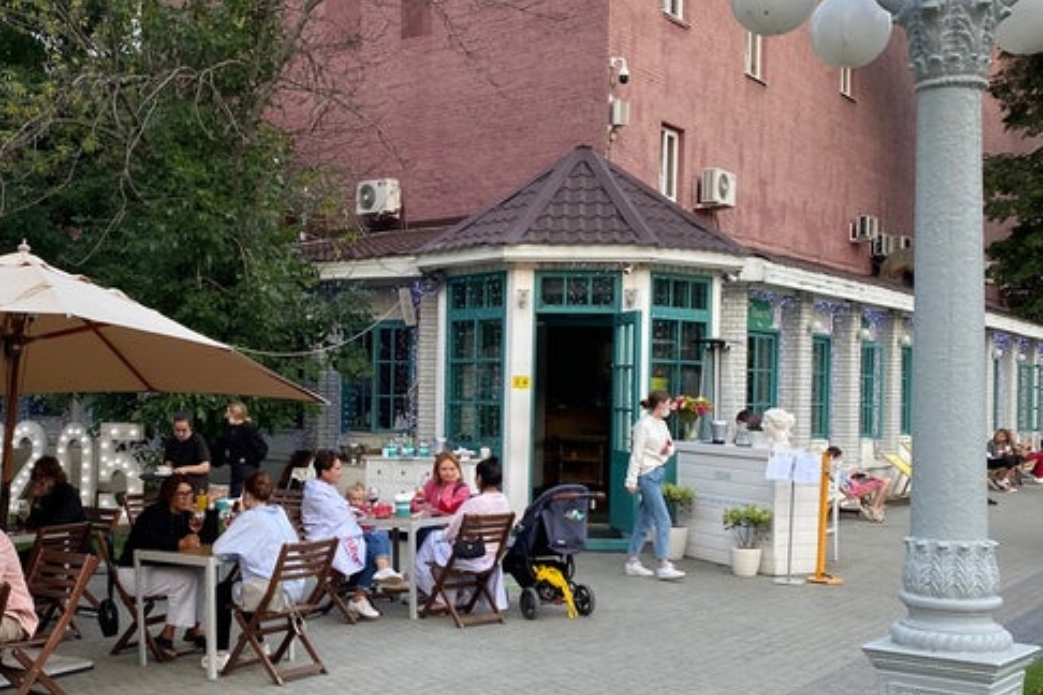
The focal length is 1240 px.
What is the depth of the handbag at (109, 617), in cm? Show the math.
Endpoints: (108, 598), (109, 637)
Actual size: about 30.8 cm
Size in the image = sqrt((109 - 108)^2 + (637 - 598)^2) = 39 px
Depth = focal length * actual size / size in the image = 1240 * 30.8 / 39 = 979.3 cm
